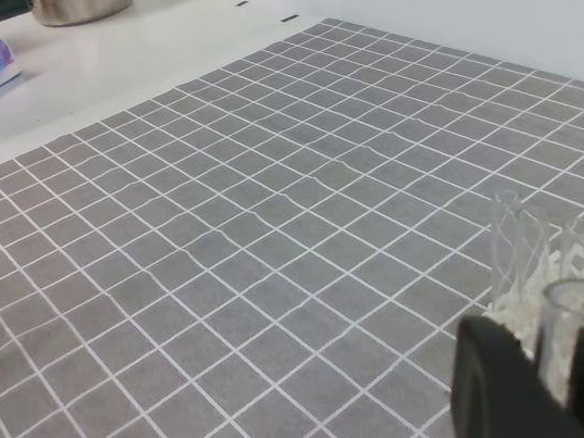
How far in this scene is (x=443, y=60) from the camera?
86.3 centimetres

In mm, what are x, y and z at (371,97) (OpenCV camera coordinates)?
(96, -147, 804)

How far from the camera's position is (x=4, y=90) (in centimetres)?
98.0

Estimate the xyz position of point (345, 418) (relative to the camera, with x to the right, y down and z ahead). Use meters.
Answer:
(0.034, 0.128, 0.421)

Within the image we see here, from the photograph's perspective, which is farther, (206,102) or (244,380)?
(206,102)

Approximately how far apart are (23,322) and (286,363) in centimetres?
22.4

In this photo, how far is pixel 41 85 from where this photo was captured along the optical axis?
0.977 m

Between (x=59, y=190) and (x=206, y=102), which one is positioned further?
(x=206, y=102)

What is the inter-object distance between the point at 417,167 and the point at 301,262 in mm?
177

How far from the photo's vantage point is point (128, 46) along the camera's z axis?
3.527ft

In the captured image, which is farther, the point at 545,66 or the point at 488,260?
the point at 545,66

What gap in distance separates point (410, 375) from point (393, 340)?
33 millimetres

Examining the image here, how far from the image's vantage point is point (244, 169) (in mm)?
700

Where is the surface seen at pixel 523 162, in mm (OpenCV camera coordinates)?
(223, -54, 642)

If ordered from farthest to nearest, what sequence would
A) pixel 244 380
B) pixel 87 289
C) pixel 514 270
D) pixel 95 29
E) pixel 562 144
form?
pixel 95 29, pixel 562 144, pixel 87 289, pixel 514 270, pixel 244 380

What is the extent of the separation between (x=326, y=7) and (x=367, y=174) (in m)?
0.496

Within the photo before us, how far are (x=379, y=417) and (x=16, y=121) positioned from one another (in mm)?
671

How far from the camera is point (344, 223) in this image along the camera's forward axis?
59.6 centimetres

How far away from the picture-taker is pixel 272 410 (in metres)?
0.434

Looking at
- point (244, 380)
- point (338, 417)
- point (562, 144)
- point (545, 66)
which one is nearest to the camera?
point (338, 417)

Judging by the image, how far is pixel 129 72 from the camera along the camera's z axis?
0.979 meters

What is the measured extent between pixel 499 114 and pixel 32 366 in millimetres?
529

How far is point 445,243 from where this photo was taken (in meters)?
0.553
